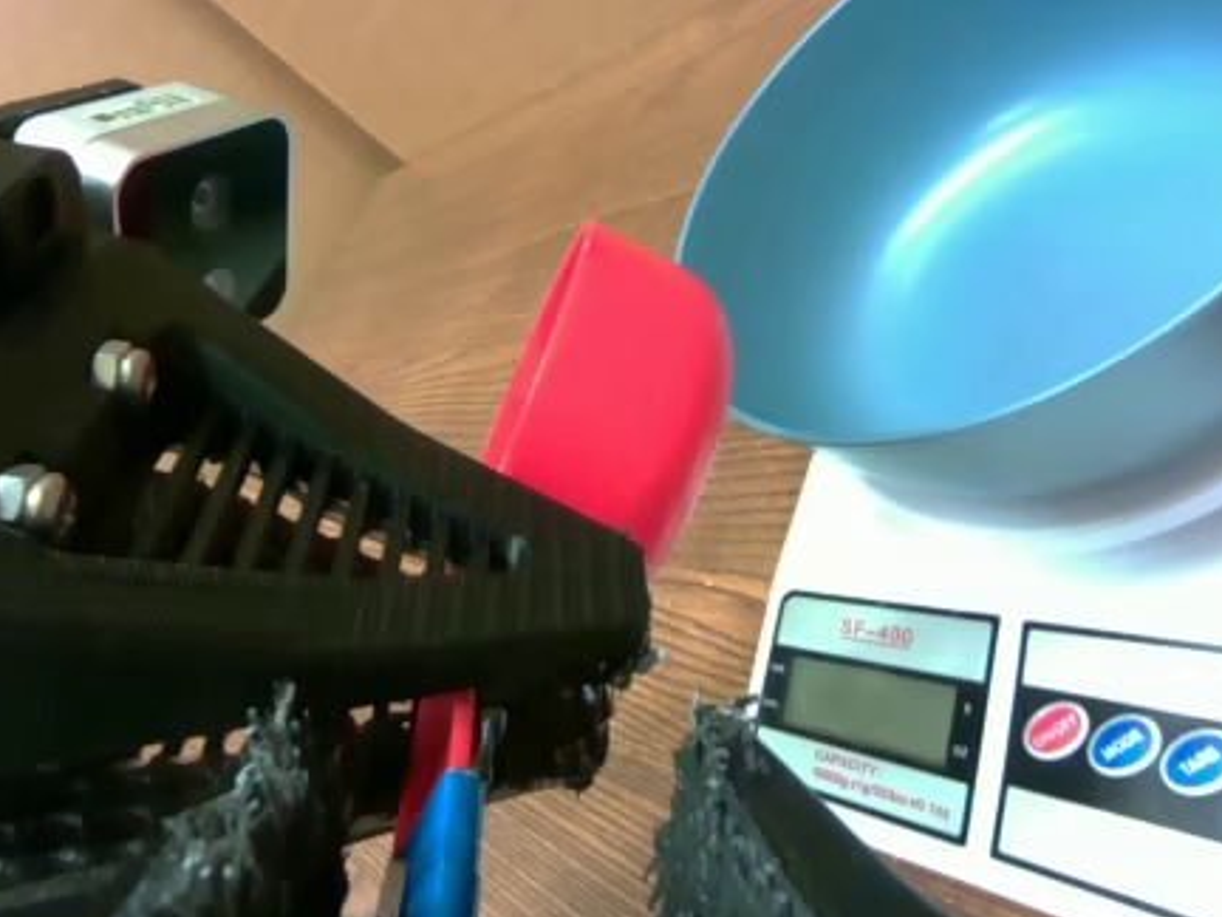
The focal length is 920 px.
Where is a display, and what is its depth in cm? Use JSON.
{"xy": [858, 703], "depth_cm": 25.0}
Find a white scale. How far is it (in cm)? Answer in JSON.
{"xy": [1104, 703], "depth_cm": 20.5}
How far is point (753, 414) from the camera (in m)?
0.227
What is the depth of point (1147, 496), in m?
0.203
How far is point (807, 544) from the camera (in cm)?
28.5
